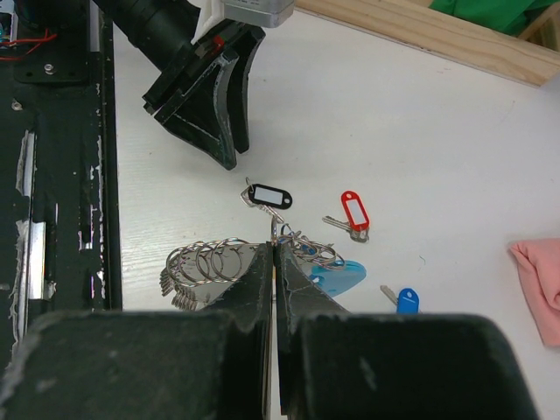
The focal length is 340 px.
how far apart the spot at pixel [432, 373] and the blue-tagged key at [404, 300]
A: 341 mm B: 498 mm C: 234 mm
Answer: A
Assess if the spot at pixel [465, 43] is at a larger distance from the camera than the blue-tagged key at [404, 300].
A: Yes B: No
Answer: A
Camera distance of the spot at pixel [432, 373]?
A: 31 mm B: 14 mm
Answer: A
Range to the spot at pixel [384, 210]?
A: 563 mm B: 264 mm C: 385 mm
Answer: C
What's the depth to the spot at pixel [339, 229]?
A: 245 mm B: 164 mm C: 365 mm
Answer: C
The spot at pixel [372, 20] — depth?
A: 994 mm B: 480 mm
Answer: B
How much is the distance from the spot at pixel [372, 20] to the spot at pixel [143, 277]?
A: 451 mm B: 959 mm
Answer: A
distance from camera to the spot at pixel [345, 227]?
A: 366 mm B: 223 mm
Answer: A
